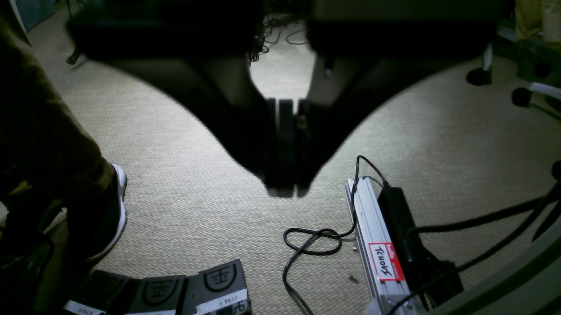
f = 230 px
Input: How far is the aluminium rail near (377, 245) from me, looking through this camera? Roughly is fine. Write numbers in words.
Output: Fifty-one centimetres.
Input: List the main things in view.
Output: Gripper, carpet, shoe, leg, dark logo-marked items, silver bar, label, black cables, chair casters
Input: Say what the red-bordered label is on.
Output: The silver metal bar
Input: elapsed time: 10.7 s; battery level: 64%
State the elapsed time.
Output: The elapsed time is 10.7 s.
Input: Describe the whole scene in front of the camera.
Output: The camera looks down past a dark, closed gripper at a light carpeted floor. A person's leg and dark shoe with a white sole are on the left, with dark boxes or packs bearing a round logo at the bottom. On the right are a silver metal bar with a red-bordered label, a black object beside it, some black cables and chair casters.
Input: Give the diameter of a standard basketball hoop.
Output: About 45.7 cm (18 inches)
